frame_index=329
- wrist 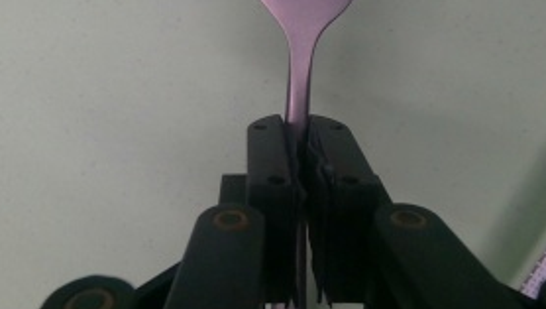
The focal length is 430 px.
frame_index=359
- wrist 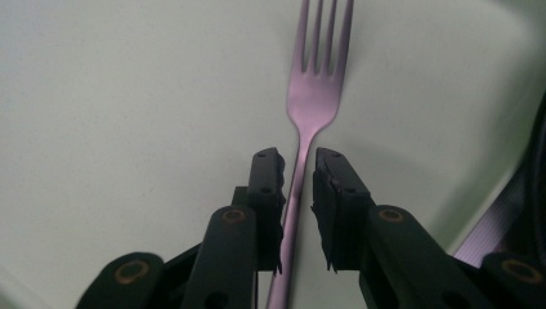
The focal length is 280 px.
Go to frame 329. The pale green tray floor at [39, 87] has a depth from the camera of fifteen centimetres.
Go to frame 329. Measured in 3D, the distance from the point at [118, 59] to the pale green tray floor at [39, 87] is three centimetres.
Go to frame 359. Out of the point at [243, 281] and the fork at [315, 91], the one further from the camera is the fork at [315, 91].
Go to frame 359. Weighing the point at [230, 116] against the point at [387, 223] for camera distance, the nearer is the point at [387, 223].
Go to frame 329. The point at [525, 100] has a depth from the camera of twelve centimetres.
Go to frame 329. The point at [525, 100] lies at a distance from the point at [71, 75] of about fourteen centimetres.
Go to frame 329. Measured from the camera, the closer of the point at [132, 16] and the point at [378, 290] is the point at [378, 290].
